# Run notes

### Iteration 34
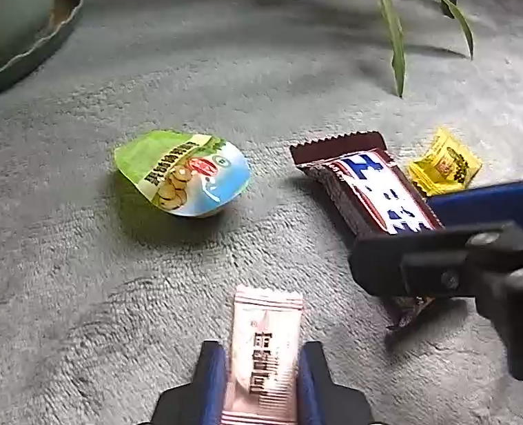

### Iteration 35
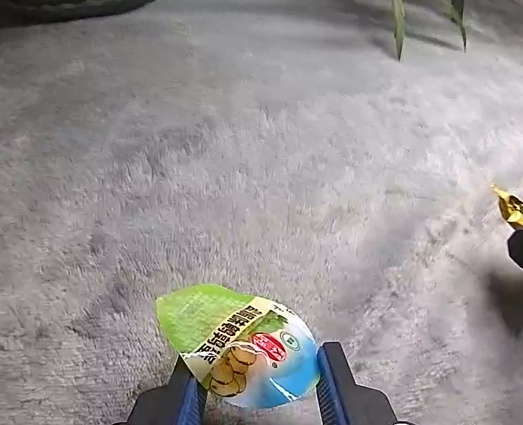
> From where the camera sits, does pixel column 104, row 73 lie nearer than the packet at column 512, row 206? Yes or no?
No.
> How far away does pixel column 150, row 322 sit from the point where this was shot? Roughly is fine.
6 inches.
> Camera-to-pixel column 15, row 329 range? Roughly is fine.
5 inches.
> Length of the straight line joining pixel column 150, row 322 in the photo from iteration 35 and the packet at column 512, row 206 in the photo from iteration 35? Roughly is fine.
6 inches.
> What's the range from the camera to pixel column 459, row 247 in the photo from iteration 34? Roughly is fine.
4 inches.
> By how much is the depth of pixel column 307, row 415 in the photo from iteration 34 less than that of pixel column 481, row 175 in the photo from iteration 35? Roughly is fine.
5 inches.
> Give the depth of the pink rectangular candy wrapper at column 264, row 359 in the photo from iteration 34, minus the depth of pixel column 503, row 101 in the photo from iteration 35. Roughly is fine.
-6 inches.
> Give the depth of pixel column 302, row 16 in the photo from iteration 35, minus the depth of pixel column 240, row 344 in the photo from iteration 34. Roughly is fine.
7 inches.
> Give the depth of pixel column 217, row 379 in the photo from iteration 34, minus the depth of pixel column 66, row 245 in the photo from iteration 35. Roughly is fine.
-2 inches.
